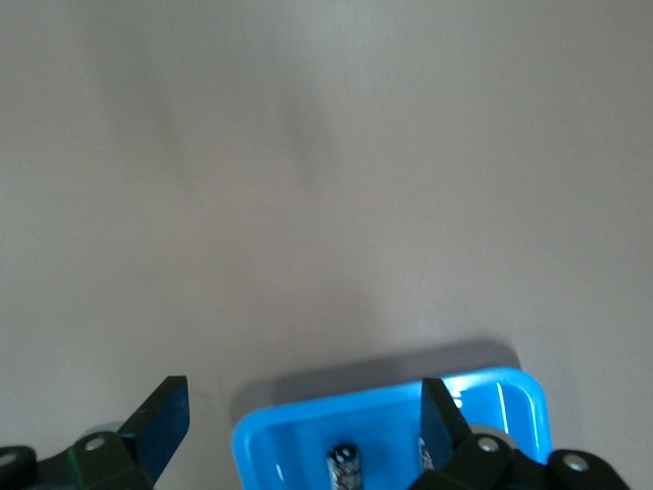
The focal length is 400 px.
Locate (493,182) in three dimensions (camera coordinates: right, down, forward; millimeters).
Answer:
(131, -54, 315)

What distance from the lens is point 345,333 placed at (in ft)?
1.132

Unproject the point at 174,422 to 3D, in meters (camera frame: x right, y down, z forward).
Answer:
(-0.054, 0.061, 0.138)

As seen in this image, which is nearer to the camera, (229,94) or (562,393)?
(229,94)

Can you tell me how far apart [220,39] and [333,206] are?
0.156 m

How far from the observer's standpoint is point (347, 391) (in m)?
0.356

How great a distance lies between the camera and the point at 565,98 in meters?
0.301

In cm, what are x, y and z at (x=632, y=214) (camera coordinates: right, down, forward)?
(24.4, -2.8, 31.6)

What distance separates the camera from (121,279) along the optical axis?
1.129 ft

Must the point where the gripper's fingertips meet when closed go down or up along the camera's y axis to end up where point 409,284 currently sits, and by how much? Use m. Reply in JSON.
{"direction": "up", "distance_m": 0.033}

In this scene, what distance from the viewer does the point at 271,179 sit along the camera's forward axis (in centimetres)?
32.2

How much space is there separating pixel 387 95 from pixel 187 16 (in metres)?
0.165

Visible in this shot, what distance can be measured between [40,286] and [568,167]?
18.05 inches

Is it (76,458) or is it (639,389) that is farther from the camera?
(639,389)

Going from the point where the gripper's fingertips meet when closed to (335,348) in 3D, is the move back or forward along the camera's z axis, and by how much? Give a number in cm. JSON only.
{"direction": "forward", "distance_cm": 18.4}

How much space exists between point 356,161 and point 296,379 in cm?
19.8

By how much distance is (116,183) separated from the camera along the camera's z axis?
1.077 ft

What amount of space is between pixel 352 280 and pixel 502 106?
18.1cm

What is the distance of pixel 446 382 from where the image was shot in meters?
0.315

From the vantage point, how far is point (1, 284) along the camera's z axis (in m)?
0.349

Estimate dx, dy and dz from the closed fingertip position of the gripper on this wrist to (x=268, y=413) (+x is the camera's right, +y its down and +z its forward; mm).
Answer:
(-40, 75, 164)

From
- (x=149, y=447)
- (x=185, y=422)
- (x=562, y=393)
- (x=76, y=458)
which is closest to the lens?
(x=76, y=458)

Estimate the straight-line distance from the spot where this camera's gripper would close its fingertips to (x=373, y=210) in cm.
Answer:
19.1

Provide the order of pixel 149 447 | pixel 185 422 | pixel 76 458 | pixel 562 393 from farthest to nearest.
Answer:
1. pixel 562 393
2. pixel 185 422
3. pixel 149 447
4. pixel 76 458

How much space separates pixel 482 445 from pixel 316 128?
0.857 ft

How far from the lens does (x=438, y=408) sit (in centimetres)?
12.6

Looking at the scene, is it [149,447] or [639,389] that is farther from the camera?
[639,389]
